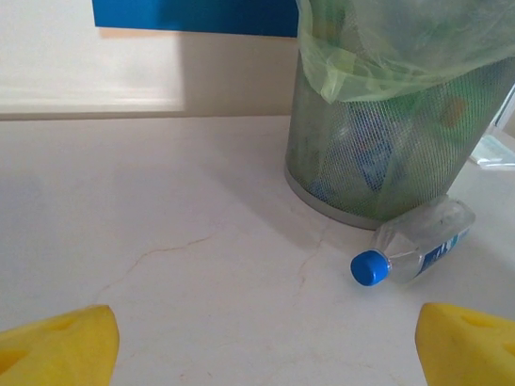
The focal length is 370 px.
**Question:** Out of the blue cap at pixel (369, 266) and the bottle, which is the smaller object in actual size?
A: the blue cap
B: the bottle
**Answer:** A

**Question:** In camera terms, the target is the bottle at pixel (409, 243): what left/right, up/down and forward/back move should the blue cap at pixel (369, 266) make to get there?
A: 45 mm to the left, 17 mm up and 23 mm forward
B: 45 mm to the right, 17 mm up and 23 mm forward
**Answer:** B

